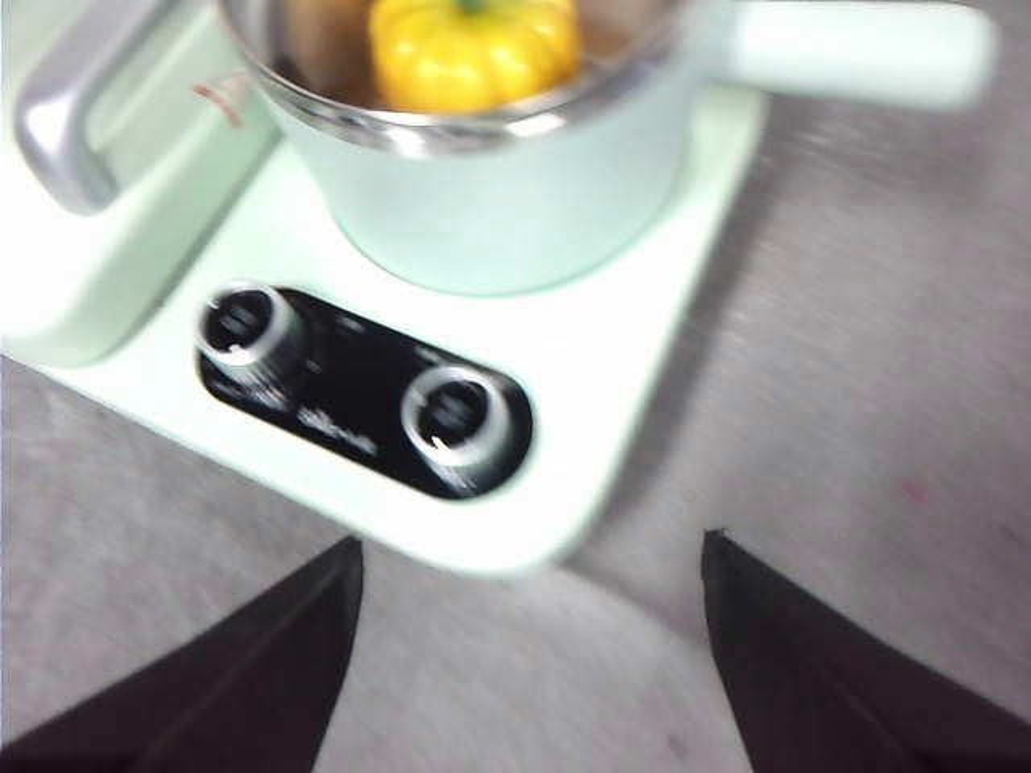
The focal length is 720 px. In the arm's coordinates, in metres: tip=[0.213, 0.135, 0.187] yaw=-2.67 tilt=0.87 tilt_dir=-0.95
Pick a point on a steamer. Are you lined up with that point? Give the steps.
Steamer: pixel (501, 200)
Spot straight below the gripper: (600, 675)
Error right in the picture: about -0.018 m
Error up in the picture: about 0.121 m
Picture right, in the arm's axes = (cos(yaw), sin(yaw)) = (cos(-2.67), sin(-2.67)) = (-0.891, -0.454)
Picture up, in the arm's axes = (-sin(yaw), cos(yaw)) = (0.454, -0.891)
Move = error right * picture right + error up * picture up = -0.018 * (-0.891, -0.454) + 0.121 * (0.454, -0.891) = (0.071, -0.100) m
Goal = tip + move = (0.213, 0.135) + (0.071, -0.100) = (0.284, 0.035) m
Distance to move = sqrt(0.071^2 + (-0.100)^2) = 0.123 m
Lined up (within 0.02 m)? 0.123 >= 0.02, so no
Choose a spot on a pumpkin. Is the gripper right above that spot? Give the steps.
Pumpkin: pixel (471, 49)
Spot straight below the gripper: (600, 675)
Error right in the picture: about -0.031 m
Error up in the picture: about 0.193 m
Picture right, in the arm's axes = (cos(yaw), sin(yaw)) = (cos(-2.67), sin(-2.67)) = (-0.891, -0.454)
Picture up, in the arm's axes = (-sin(yaw), cos(yaw)) = (0.454, -0.891)
Move = error right * picture right + error up * picture up = -0.031 * (-0.891, -0.454) + 0.193 * (0.454, -0.891) = (0.115, -0.158) m
Goal = tip + move = (0.213, 0.135) + (0.115, -0.158) = (0.328, -0.023) m
Distance to move = sqrt(0.115^2 + (-0.158)^2) = 0.195 m
Lined up (within 0.02 m)? 0.195 >= 0.02, so no
